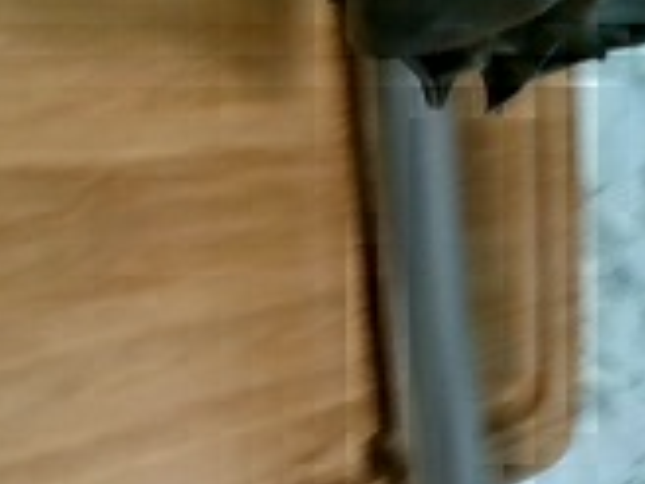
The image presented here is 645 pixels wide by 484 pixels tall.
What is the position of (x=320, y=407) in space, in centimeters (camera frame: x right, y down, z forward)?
(0.0, 3.1, 22.8)

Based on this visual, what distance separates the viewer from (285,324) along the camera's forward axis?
0.727 ft

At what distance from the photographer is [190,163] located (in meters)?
0.205

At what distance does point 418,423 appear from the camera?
0.232 meters

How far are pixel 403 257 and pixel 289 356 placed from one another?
29 mm

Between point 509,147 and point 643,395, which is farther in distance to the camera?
point 643,395

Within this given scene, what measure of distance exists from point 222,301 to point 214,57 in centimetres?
4.2

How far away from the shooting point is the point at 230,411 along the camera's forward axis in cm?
21.1

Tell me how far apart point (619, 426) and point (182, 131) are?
0.658ft

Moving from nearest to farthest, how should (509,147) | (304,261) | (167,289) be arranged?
(167,289), (304,261), (509,147)

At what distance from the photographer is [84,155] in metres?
0.188

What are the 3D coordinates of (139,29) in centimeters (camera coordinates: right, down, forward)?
(-3.0, -3.5, 19.8)

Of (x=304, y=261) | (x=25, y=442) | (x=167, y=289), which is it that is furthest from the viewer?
(x=304, y=261)

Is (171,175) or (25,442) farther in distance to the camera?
(171,175)

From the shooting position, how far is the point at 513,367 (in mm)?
279

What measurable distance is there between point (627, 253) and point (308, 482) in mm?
169

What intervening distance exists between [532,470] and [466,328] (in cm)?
6.3

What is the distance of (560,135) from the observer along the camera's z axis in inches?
11.66

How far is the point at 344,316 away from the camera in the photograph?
9.20 inches

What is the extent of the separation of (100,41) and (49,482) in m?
0.069

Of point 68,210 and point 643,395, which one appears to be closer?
point 68,210

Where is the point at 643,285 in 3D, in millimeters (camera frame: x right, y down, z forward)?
(95, 13, 368)

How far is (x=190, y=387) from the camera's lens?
20.4 cm
